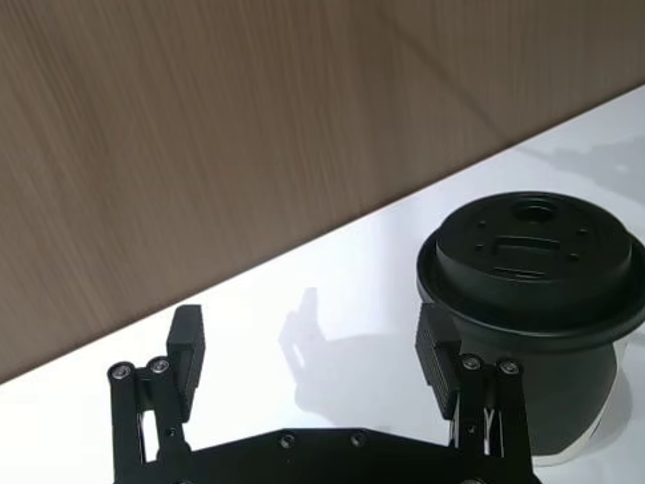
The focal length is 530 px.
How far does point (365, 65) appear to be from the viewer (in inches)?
15.69

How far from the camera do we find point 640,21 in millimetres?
536

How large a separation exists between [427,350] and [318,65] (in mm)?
261

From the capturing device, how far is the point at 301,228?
1.423 ft

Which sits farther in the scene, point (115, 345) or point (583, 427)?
point (115, 345)

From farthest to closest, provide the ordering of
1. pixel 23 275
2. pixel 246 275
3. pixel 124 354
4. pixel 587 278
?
pixel 246 275
pixel 124 354
pixel 23 275
pixel 587 278

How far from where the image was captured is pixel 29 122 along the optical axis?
0.979 feet

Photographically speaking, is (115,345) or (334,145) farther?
(334,145)

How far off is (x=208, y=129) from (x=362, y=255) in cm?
15.0

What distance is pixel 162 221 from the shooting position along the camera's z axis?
36.9 cm

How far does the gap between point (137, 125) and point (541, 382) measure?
272mm

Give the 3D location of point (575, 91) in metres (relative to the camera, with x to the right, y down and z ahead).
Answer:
(0.255, -0.153, 0.533)

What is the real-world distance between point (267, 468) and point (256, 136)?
0.928 ft

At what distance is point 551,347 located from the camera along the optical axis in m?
0.196

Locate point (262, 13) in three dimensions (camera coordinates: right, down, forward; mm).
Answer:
(-40, -153, 342)

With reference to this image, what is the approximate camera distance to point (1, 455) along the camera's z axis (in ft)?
1.021

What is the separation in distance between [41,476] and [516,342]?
0.881 ft

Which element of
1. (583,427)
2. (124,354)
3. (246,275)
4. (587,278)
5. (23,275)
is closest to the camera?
(587,278)

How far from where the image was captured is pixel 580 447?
0.248 metres

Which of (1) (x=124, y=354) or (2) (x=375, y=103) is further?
(2) (x=375, y=103)

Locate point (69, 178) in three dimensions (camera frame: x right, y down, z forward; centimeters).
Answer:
(-16.2, -4.0, 32.4)

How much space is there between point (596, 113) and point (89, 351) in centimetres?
51.6

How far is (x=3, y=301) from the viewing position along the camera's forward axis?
0.336m
